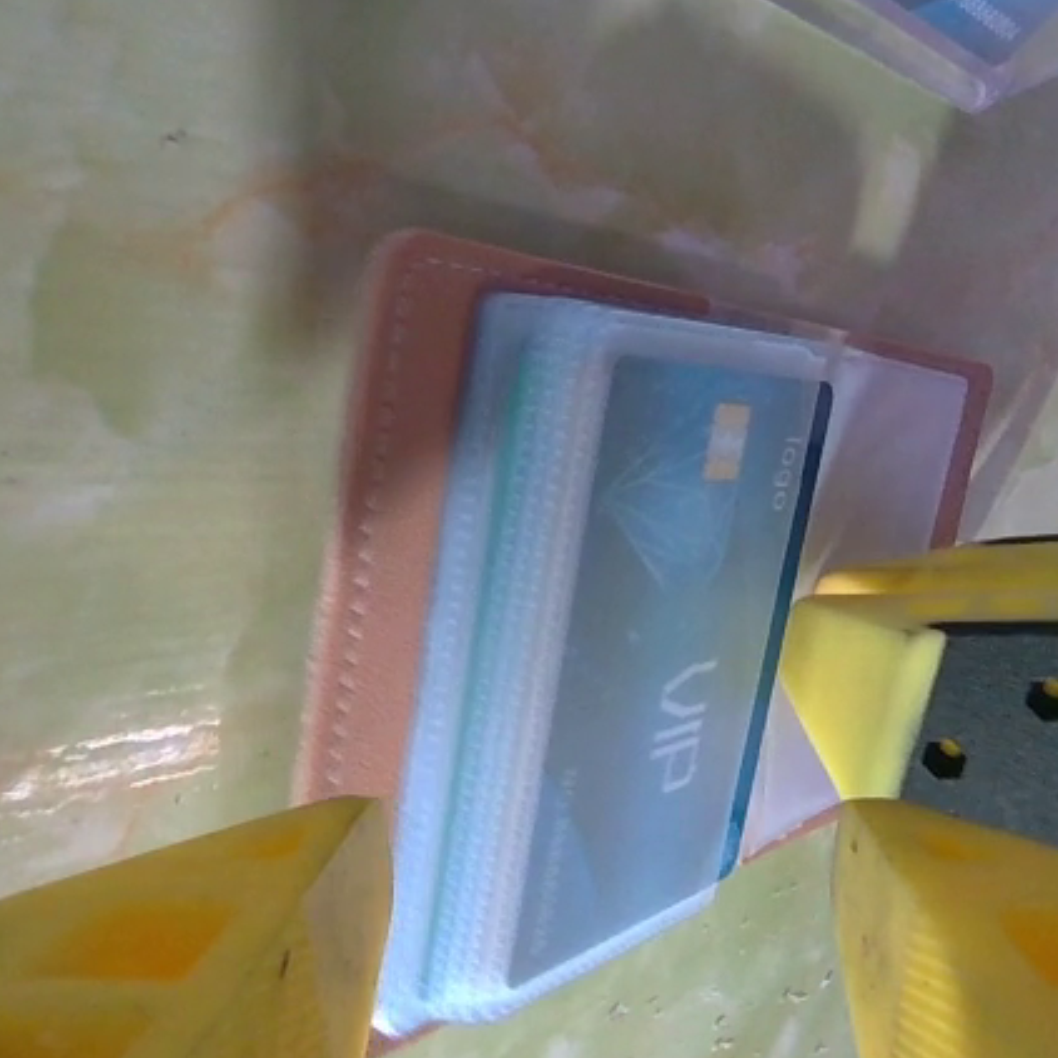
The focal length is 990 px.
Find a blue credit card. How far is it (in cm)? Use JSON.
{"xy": [708, 447], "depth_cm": 13.8}
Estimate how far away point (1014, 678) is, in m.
0.135
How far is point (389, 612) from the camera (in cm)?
11.7
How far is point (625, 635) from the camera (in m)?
0.136
